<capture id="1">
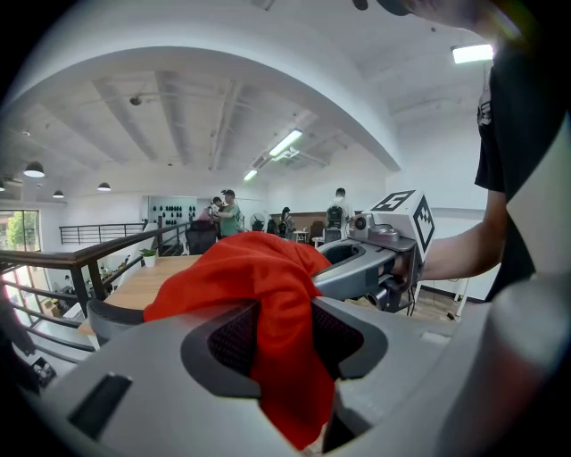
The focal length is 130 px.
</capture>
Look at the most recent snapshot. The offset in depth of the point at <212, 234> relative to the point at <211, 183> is -3.3 m.
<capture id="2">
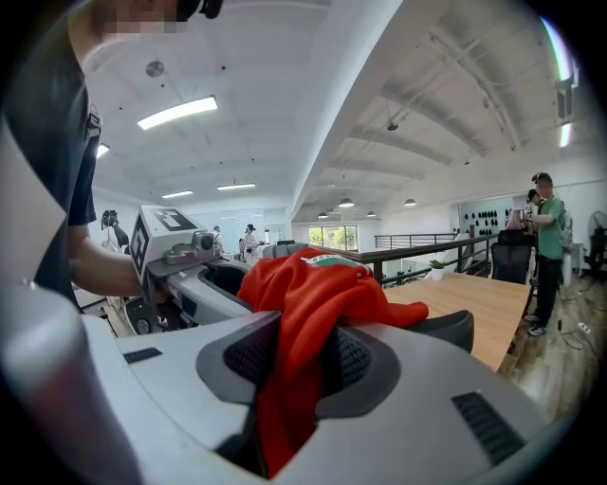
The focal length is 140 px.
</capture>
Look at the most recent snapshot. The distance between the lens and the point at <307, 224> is 6.5 m.
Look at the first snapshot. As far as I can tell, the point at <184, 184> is 4.9 m from the camera.
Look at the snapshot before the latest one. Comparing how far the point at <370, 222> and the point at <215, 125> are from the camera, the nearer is the point at <370, 222>.
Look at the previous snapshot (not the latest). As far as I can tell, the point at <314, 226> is 4.2 m from the camera.
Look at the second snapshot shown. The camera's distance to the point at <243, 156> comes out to 4.1 m.
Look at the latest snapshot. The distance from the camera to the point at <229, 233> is 5.5 m.
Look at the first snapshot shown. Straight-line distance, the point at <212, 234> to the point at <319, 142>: 3.3 m.
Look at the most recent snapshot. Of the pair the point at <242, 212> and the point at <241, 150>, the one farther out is the point at <242, 212>.
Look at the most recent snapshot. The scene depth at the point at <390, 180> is 5.6 m.
